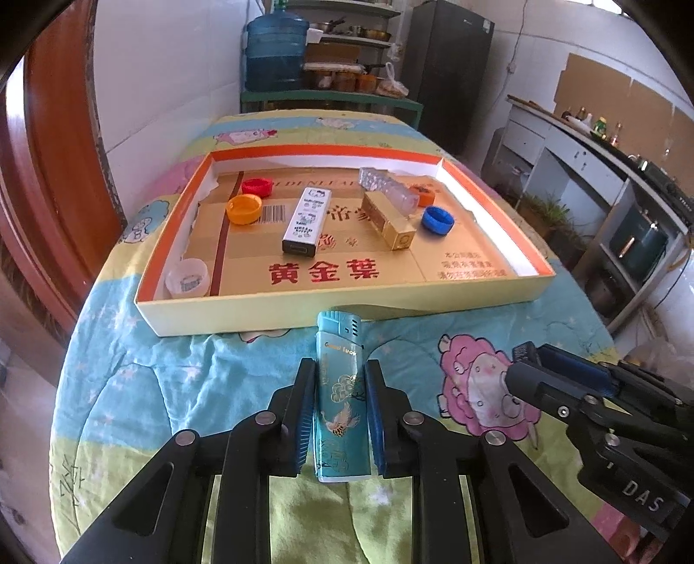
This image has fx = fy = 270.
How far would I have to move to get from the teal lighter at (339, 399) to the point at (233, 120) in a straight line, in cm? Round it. 66 cm.
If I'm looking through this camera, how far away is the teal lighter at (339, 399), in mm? 109 mm.
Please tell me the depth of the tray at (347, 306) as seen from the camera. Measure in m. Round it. 0.14 m.
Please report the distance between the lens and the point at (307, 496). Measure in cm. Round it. 10 cm.
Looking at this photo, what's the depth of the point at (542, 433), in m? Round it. 0.12 m.
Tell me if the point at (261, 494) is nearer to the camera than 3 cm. No.
